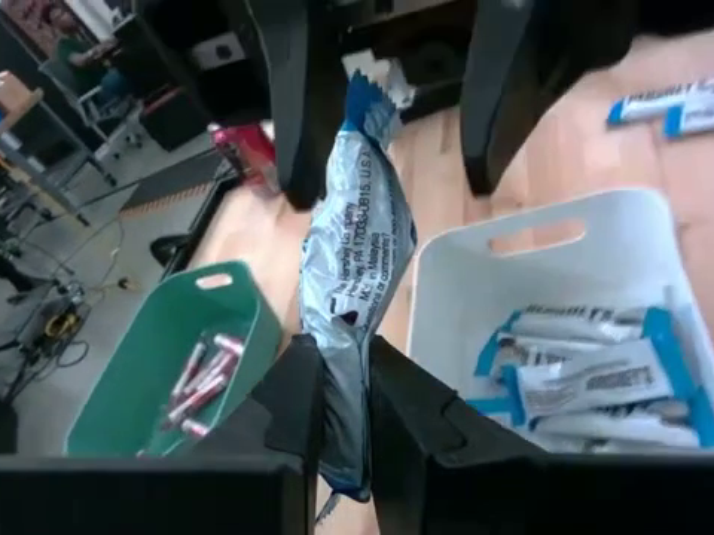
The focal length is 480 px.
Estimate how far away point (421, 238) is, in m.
0.46
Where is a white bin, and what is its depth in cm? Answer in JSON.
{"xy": [585, 223], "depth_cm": 28.4}
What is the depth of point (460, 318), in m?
0.34
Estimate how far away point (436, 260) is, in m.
0.32
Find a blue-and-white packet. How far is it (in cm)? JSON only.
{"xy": [354, 254], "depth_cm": 9.5}
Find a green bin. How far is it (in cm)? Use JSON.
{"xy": [142, 370], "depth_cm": 47.6}
